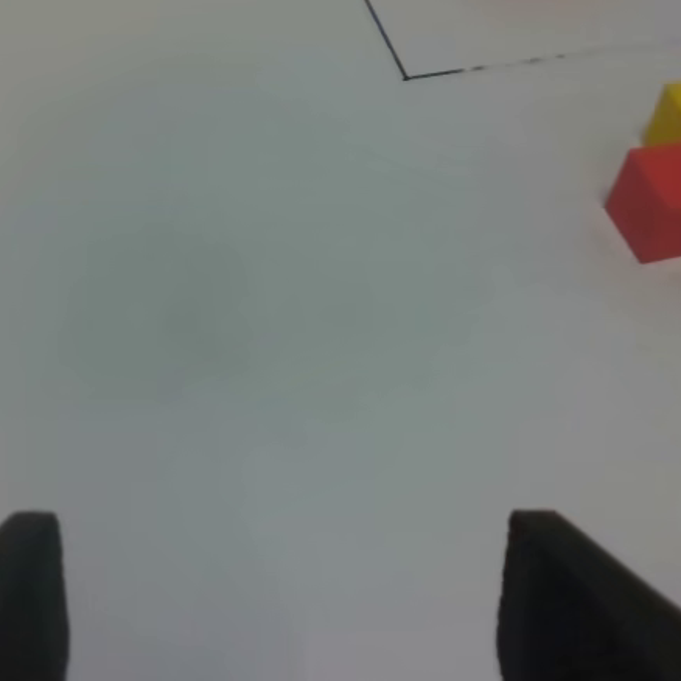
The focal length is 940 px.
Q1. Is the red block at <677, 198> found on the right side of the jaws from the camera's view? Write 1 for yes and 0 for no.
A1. 1

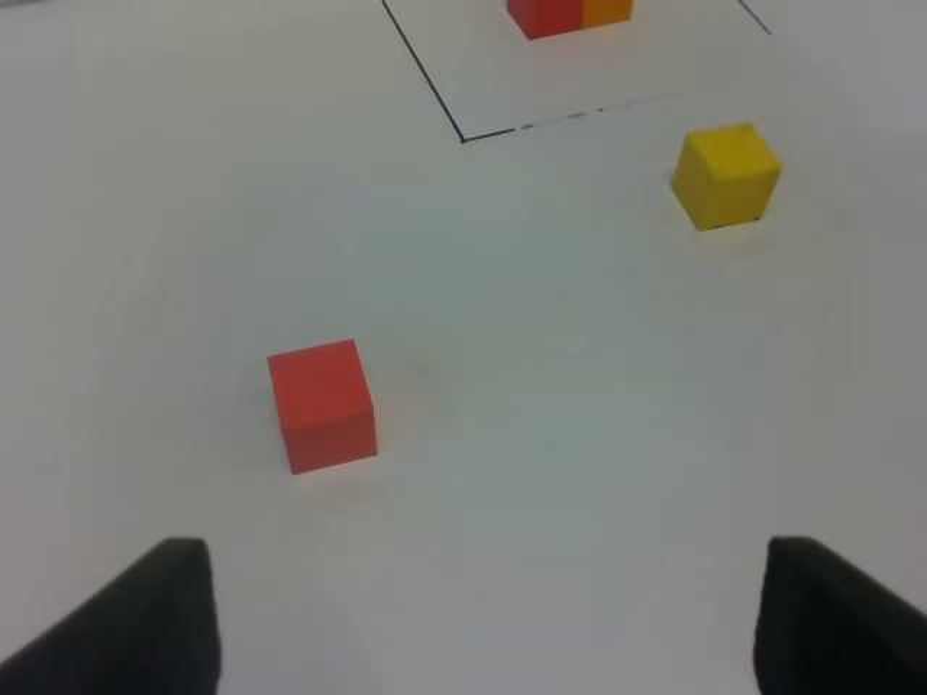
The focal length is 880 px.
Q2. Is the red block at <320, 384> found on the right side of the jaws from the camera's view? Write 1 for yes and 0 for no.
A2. 0

